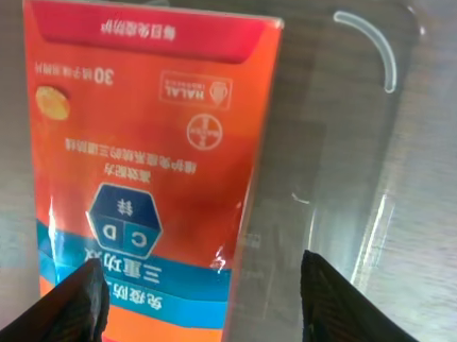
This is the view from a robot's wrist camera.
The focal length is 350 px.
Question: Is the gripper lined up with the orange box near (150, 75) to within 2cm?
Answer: no

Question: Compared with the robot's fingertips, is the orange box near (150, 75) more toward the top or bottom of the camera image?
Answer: top

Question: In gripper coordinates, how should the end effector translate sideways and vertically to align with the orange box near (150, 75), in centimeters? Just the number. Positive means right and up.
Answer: -1.0, 5.1

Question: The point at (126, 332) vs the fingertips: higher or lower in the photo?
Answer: lower

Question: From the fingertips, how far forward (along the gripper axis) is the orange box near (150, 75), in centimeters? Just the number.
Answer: 1.8

